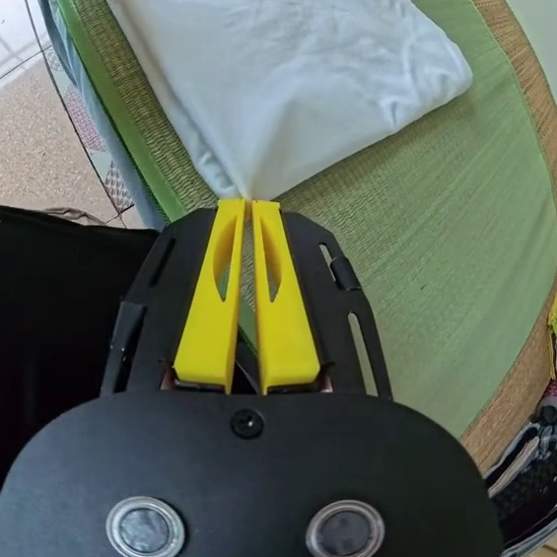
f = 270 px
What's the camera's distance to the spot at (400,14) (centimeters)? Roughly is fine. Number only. 23
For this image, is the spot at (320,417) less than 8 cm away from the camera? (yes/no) yes
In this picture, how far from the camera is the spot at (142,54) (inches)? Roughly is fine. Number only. 6
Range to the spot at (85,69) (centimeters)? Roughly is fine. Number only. 14
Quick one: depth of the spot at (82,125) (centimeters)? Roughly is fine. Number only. 54
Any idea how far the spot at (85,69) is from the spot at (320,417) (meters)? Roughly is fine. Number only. 0.27
